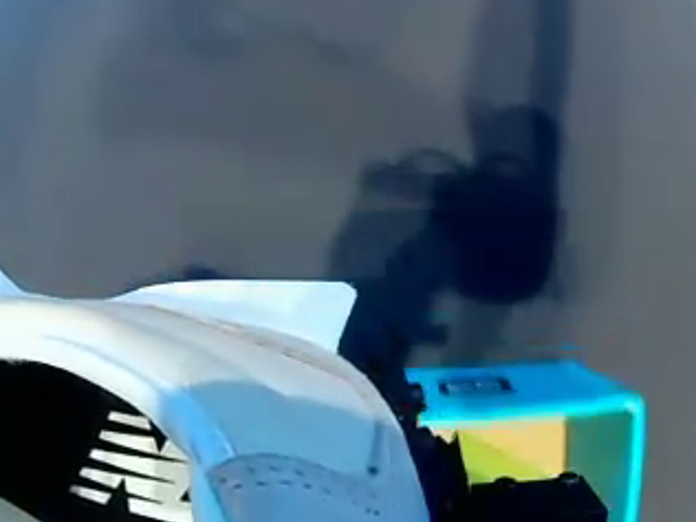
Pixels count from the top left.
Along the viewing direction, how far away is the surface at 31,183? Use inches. In this image, the depth of the surface at 31,183 is roughly 18.5 inches.
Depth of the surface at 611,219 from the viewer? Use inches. The camera is separated from the surface at 611,219 by 15.8 inches.
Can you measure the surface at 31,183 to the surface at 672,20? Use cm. The distance from the surface at 31,183 to the surface at 672,20 is 79.3 centimeters.
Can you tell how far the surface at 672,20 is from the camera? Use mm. From the lens, the surface at 672,20 is about 396 millimeters away.
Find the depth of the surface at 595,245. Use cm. The range from the camera to the surface at 595,245 is 40.2 centimeters.
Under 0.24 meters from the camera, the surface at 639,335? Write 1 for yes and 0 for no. 0
